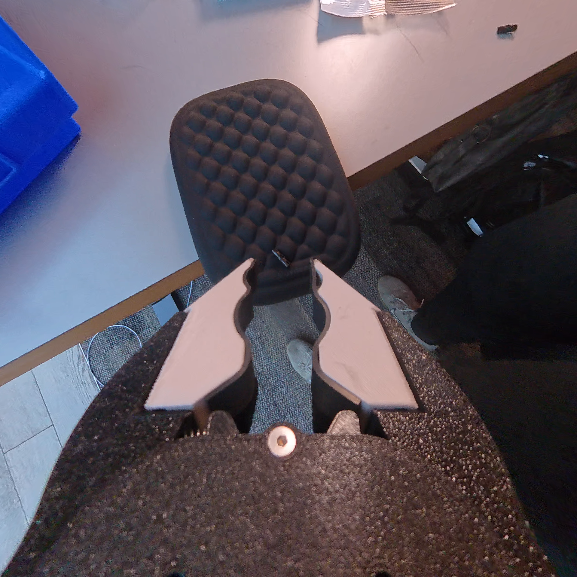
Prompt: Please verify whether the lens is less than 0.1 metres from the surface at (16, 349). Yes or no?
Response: no

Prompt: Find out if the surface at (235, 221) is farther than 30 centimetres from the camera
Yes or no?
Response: no

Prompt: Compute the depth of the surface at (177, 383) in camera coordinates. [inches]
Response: 2.7 inches

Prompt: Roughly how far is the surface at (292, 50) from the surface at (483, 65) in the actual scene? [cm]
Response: 17.7 centimetres

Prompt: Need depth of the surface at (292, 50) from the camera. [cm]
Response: 22.8 centimetres

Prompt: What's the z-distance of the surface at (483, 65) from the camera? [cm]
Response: 22.3 centimetres

